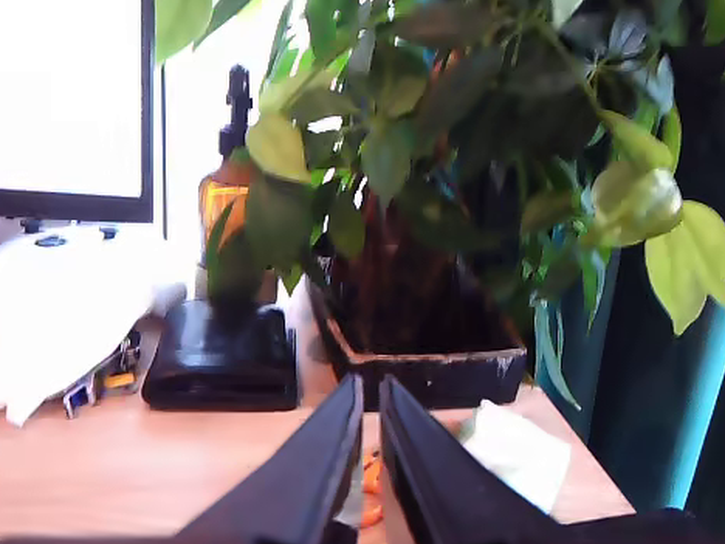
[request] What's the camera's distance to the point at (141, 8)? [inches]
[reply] Close to 14.8 in.
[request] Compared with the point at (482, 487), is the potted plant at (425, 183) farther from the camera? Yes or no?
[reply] Yes
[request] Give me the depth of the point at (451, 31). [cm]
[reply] It's 36.6 cm away.
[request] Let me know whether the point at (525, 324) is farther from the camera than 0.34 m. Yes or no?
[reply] Yes
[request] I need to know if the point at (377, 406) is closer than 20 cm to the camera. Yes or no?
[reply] No
